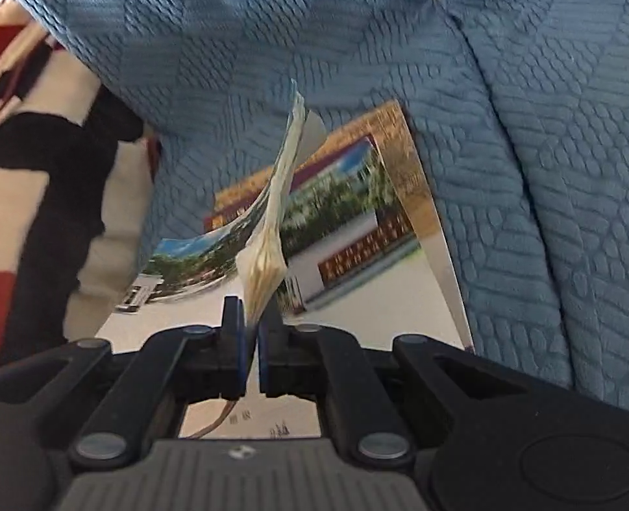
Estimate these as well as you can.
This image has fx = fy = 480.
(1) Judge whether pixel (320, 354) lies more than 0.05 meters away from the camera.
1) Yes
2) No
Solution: 1)
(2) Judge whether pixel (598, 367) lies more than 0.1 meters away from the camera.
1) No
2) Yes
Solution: 2)
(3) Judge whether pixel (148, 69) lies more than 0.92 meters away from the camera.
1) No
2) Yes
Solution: 1)
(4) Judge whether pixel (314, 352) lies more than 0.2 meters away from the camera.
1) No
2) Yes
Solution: 1)
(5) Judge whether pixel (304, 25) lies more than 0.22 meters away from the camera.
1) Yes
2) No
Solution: 1)
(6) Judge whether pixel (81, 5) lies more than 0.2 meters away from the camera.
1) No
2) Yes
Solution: 2)
